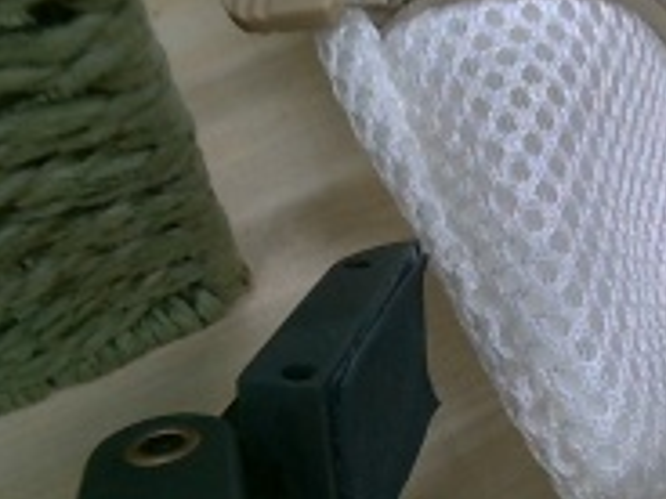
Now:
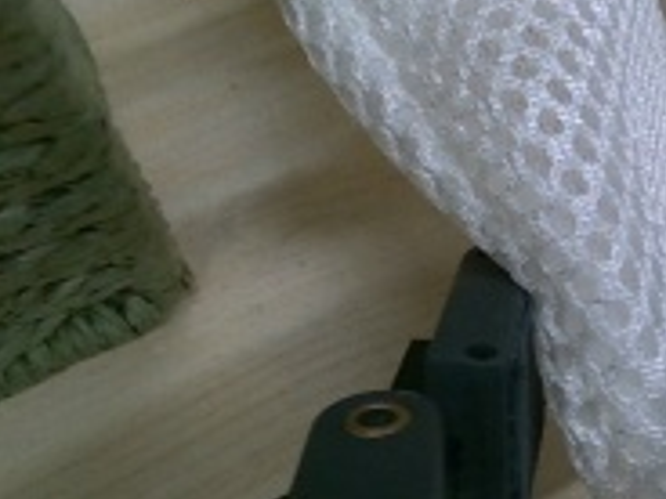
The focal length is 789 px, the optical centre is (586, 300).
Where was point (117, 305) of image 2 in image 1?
[188, 298]
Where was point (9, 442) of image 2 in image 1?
[98, 417]
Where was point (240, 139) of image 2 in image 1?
[290, 157]
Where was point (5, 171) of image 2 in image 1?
[118, 173]
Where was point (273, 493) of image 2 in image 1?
hidden
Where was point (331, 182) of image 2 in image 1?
[368, 193]
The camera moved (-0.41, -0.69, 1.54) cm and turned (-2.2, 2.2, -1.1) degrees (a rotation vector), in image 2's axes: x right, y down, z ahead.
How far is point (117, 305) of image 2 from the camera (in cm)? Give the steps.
In image 1: (188, 298)
Lens distortion: small
With the camera's turn undone = (188, 298) rotated by (2.2, -2.2, 1.1) degrees = (149, 259)
Parallax in y = 259 - 305 = -46 px
Pixels from centre = 259 - 300 = -41 px
Depth = (focal length · move down - pixels from centre · move ahead) / parallax = (789 · (-0.69) - (-41) · 1.54) / (-46) = (-544.41 - (-63.14)) / (-46) = -481.27 / (-46) = 10.5 cm
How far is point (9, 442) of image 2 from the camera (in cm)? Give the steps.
In image 1: (98, 417)
Lens distortion: too large to triangulate
Depth by eye ≈ 10.3 cm
